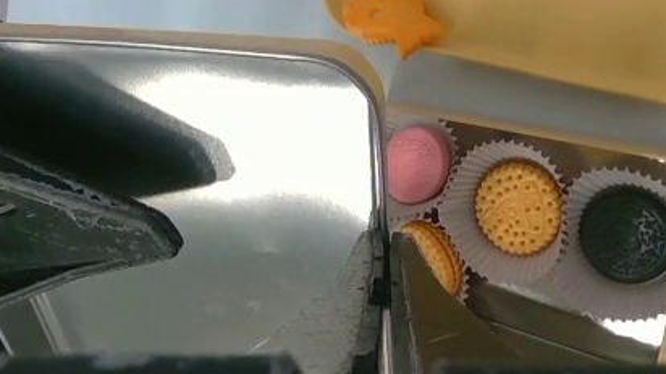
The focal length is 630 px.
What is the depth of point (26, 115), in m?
0.151
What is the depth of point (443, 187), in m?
0.357
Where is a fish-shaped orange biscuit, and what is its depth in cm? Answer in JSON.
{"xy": [380, 13], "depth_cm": 36.0}
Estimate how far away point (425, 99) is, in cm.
37.7
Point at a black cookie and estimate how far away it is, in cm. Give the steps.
Location: (629, 232)
Endpoints: (593, 199), (665, 271)
Size in the image = √((665 − 593)² + (271 − 199)²) = 102 px
True size ≈ 4.7 cm
Depth = focal length × true size ÷ size in the image = 630 × 4.7 ÷ 102 = 29.0 cm
